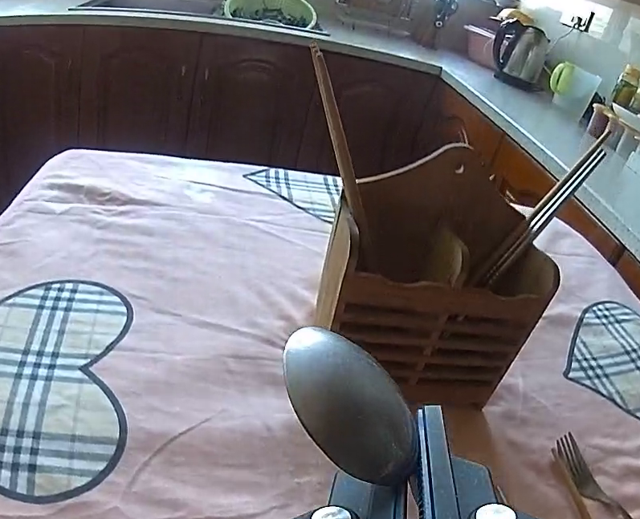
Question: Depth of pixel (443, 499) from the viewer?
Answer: Approximately 3.3 inches.

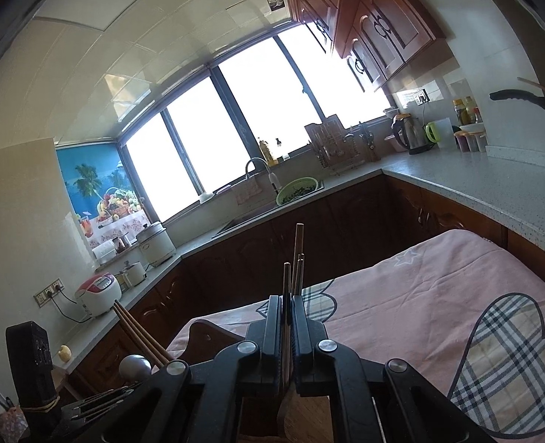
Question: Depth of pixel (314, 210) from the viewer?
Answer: Approximately 47.6 inches.

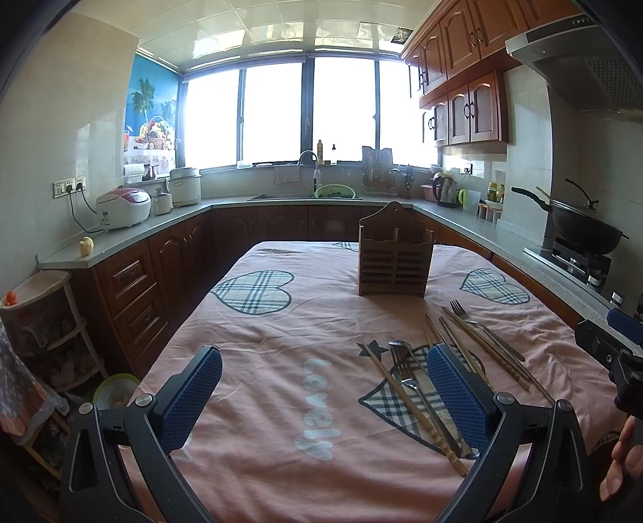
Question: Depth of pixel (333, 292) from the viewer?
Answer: Approximately 20.8 inches.

